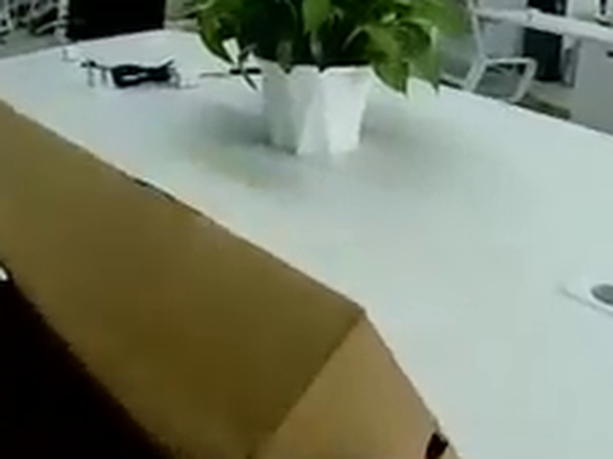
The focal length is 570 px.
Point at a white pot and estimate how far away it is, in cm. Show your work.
Pixel: (311, 106)
Endpoints: (266, 108), (363, 113)
Span in pixels = sqrt((363 - 266)**2 + (113 - 108)**2) = 97 px
True span ~ 13.4 cm
Distance = focal length * true span / span in pixels = 570 * 13.4 / 97 = 78.7 cm
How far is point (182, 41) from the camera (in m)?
1.59
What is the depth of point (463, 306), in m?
0.48
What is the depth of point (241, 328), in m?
0.09
